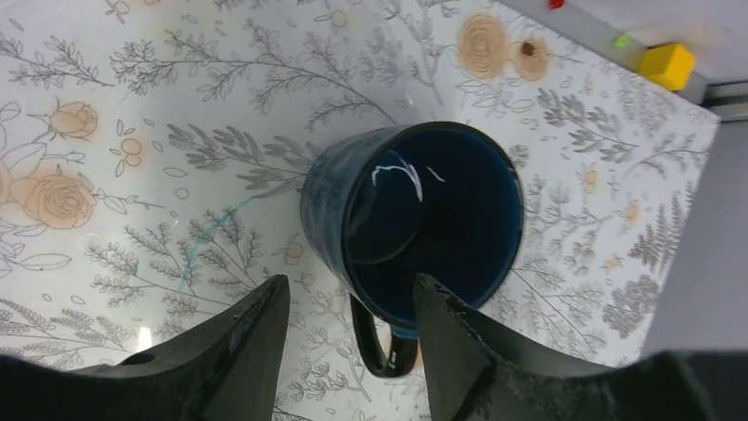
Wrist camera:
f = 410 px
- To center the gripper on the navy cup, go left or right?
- right
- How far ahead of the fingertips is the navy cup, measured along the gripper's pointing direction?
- 3.6 in
